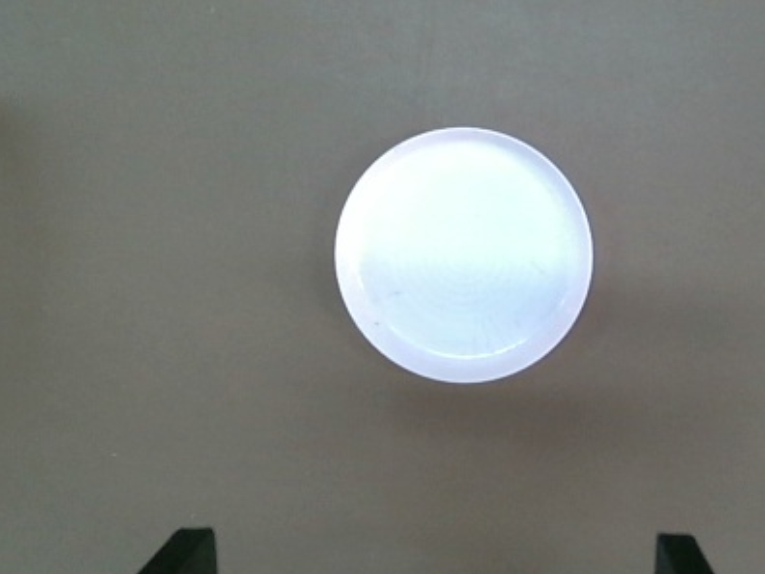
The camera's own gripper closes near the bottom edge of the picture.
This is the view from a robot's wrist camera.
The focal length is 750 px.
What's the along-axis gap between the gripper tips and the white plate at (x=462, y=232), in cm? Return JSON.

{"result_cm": 38.6}

